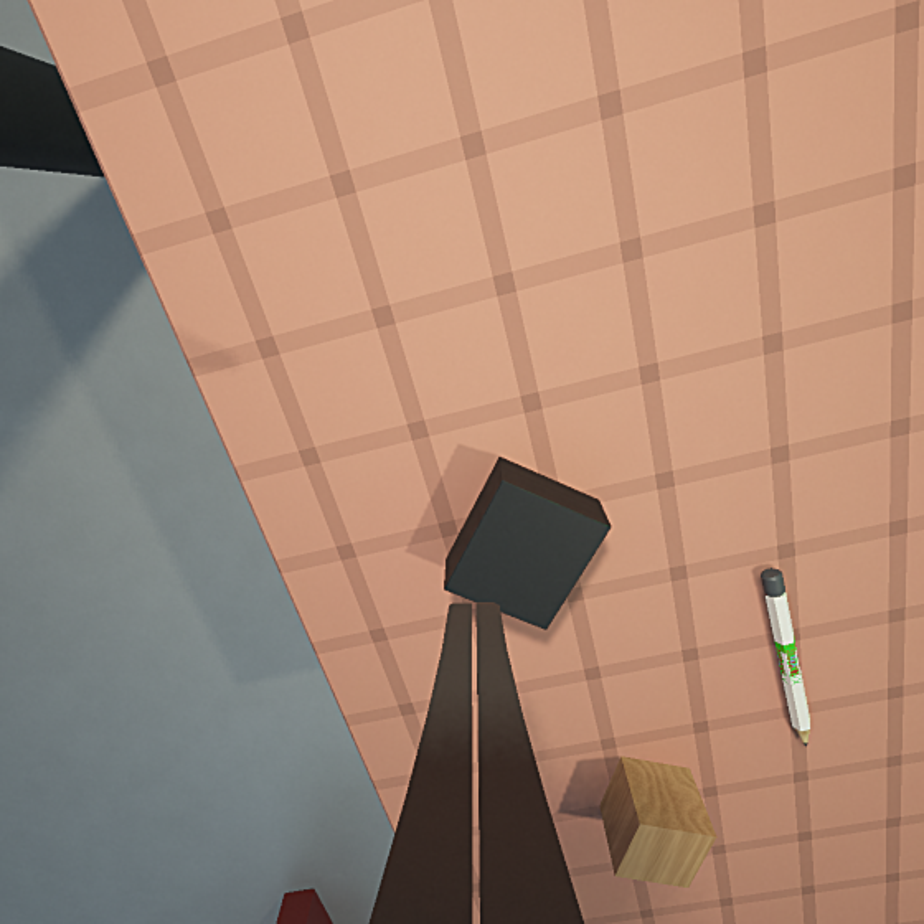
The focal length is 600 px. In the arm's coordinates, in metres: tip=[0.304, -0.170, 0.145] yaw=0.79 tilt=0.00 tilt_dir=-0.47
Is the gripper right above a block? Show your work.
Block: pixel (525, 543)
Spot straight below the gripper: (472, 438)
Error right in the image ~ 0.019 m
Error up in the image ~ -0.033 m
Image right, in the arm's axes = (cos(yaw), sin(yaw)) = (cos(0.79), sin(0.79)) = (0.704, 0.710)
Image up, in the arm's axes = (-sin(yaw), cos(yaw)) = (-0.710, 0.704)
Move = error right * image right + error up * image up = 0.019 * (0.704, 0.710) + (-0.033) * (-0.710, 0.704) = (0.037, -0.010) m
Goal = tip + move = (0.304, -0.170) + (0.037, -0.010) = (0.341, -0.180) m
Length of the move = sqrt(0.037**2 + (-0.010)**2) = 0.038 m
Lined up (within 0.02 m)? 0.038 >= 0.02, so no
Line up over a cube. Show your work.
Cube: pixel (655, 822)
Spot straight below the gripper: (472, 438)
Error right in the image ~ 0.078 m
Error up in the image ~ -0.169 m
Image right, in the arm's axes = (cos(yaw), sin(yaw)) = (cos(0.79), sin(0.79)) = (0.704, 0.710)
Image up, in the arm's axes = (-sin(yaw), cos(yaw)) = (-0.710, 0.704)
Move = error right * image right + error up * image up = 0.078 * (0.704, 0.710) + (-0.169) * (-0.710, 0.704) = (0.175, -0.064) m
Goal = tip + move = (0.304, -0.170) + (0.175, -0.064) = (0.479, -0.234) m
Length of the move = sqrt(0.175**2 + (-0.064)**2) = 0.186 m
Lined up to begin with (within 0.02 m)? 0.186 >= 0.02, so no
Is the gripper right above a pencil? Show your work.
Pencil: pixel (786, 650)
Spot straight below the gripper: (472, 438)
Error right in the image ~ 0.134 m
Error up in the image ~ -0.097 m
Image right, in the arm's axes = (cos(yaw), sin(yaw)) = (cos(0.79), sin(0.79)) = (0.704, 0.710)
Image up, in the arm's axes = (-sin(yaw), cos(yaw)) = (-0.710, 0.704)
Move = error right * image right + error up * image up = 0.134 * (0.704, 0.710) + (-0.097) * (-0.710, 0.704) = (0.163, 0.027) m
Goal = tip + move = (0.304, -0.170) + (0.163, 0.027) = (0.467, -0.143) m
Length of the move = sqrt(0.163**2 + 0.027**2) = 0.165 m
Lined up (within 0.02 m)? 0.165 >= 0.02, so no
